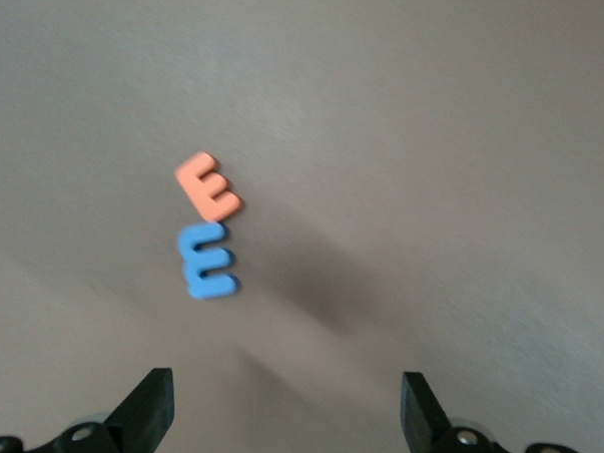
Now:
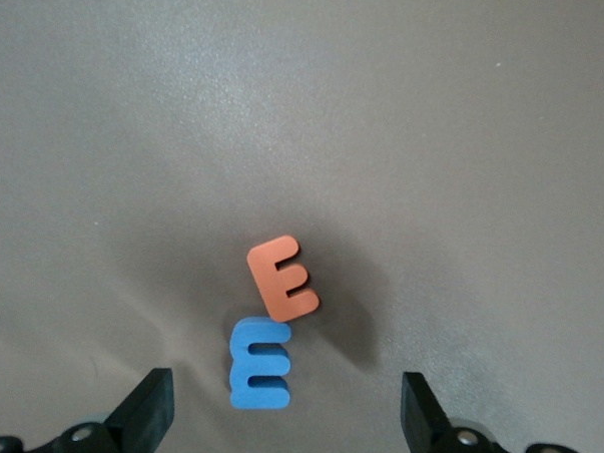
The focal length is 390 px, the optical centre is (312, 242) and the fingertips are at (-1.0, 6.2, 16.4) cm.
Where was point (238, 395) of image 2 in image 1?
[193, 286]
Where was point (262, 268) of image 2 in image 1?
[189, 180]
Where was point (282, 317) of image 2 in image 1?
[212, 217]
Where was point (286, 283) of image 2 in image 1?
[210, 190]
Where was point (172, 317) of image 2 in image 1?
[128, 235]
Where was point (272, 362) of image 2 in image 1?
[215, 257]
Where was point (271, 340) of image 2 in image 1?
[210, 238]
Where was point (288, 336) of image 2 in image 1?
[223, 234]
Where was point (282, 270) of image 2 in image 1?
[205, 180]
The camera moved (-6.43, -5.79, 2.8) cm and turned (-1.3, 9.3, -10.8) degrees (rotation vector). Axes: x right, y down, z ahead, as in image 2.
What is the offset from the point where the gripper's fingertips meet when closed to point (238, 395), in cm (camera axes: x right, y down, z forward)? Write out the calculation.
Same point in image 1: (193, 286)
Lens distortion: small
Without the rotation = (193, 286) rotated by (1.3, -9.3, 10.8) degrees = (114, 249)
Parallax in y = 249 − 395 = -146 px
Pixels from centre = 249 − 242 = 7 px
Depth = (focal length × move down − pixels from centre × move ahead) ÷ parallax = (390 × (-5.79) − 7 × 2.8) ÷ (-146) = (-2258.1 − 19.6) ÷ (-146) = -2277.7 ÷ (-146) = 15.6 cm
Right of the camera = (x − centre x) × depth ÷ focal length = (238 − 312) × 15.6 ÷ 390 = -3.0 cm
Down from the camera = (y − centre y) × depth ÷ focal length = (395 − 242) × 15.6 ÷ 390 = 6.1 cm
From the fingertips = (right, down, depth) − fingertips = (-3.0, 6.1, 15.6) − (-1.0, 6.2, 16.4) = (-2.0, -0.1, -0.8) cm
Would the fingertips close on that exact spot? yes
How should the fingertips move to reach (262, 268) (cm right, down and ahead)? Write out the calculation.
Same point in image 1: (189, 180)
Lens distortion: small
Without the rotation = (189, 180) rotated by (1.3, -9.3, 10.8) degrees = (131, 137)
Parallax in x = 131 − 262 = -131 px
Pixels from centre = 131 − 312 = -181 px
Depth = (focal length × move right − pixels from centre × move ahead) ÷ parallax = (390 × (-6.43) − (-181) × 2.8) ÷ (-131) = (-2507.7 − (-506.8)) ÷ (-131) = -2000.9 ÷ (-131) = 15.3 cm
Right of the camera = (x − centre x) × depth ÷ focal length = (262 − 312) × 15.3 ÷ 390 = -2.0 cm
Down from the camera = (y − centre y) × depth ÷ focal length = (268 − 242) × 15.3 ÷ 390 = 1.0 cm
From the fingertips = (right, down, depth) − fingertips = (-2.0, 1.0, 15.3) − (-1.0, 6.2, 16.4) = (-1.0, -5.2, -1.1) cm
Would the fingertips close on that exact spot? no
